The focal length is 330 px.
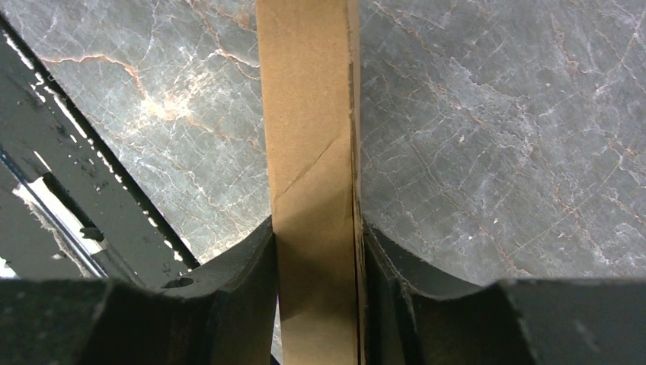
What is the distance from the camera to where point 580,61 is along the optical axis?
9.44 inches

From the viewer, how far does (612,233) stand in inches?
10.52

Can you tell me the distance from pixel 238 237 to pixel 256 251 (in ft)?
0.550

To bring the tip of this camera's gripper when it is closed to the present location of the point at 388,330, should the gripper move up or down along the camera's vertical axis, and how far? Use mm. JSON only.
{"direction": "down", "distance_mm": 19}

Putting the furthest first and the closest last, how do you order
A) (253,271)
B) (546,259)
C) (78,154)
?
(546,259)
(78,154)
(253,271)

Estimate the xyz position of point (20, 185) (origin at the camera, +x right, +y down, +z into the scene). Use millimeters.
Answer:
(-222, 1, 242)

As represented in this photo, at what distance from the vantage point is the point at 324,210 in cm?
11.7

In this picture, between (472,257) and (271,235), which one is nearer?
(271,235)

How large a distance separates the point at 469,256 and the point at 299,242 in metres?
0.200

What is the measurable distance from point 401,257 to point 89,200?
0.253 metres

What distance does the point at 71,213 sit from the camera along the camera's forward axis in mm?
250

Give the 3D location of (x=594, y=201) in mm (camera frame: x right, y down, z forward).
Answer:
(219, 14, 261)

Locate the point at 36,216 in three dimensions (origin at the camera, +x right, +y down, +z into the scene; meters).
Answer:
(-0.216, 0.025, 0.246)

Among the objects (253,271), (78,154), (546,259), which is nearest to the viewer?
(253,271)

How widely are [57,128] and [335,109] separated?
0.776 feet

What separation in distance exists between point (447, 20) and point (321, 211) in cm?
19.2

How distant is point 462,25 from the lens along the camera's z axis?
0.233 metres

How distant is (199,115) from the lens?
0.239 metres

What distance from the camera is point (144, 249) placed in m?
0.258

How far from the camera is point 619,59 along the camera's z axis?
9.46 inches

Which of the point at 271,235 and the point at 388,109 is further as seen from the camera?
the point at 388,109

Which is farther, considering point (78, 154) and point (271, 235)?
point (78, 154)

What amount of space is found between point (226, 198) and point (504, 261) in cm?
23.0

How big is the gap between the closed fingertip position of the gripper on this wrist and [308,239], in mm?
31

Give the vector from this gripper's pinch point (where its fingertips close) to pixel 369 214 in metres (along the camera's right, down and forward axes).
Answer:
(0.039, 0.007, 0.108)

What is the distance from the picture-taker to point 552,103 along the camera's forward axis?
0.245 metres

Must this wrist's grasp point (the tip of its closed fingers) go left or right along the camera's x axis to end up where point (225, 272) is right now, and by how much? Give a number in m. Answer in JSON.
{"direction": "left", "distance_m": 0.022}
